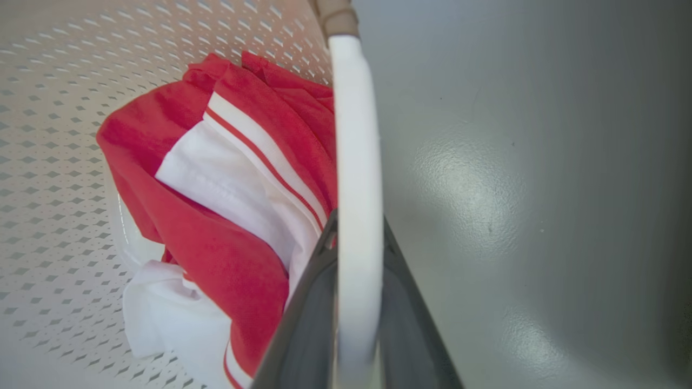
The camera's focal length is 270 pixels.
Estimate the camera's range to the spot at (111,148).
About 16.0cm
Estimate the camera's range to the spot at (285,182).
About 16.6cm
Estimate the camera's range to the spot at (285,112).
About 17.3cm
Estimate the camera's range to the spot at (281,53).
About 17.0cm
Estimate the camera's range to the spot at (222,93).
About 16.2cm
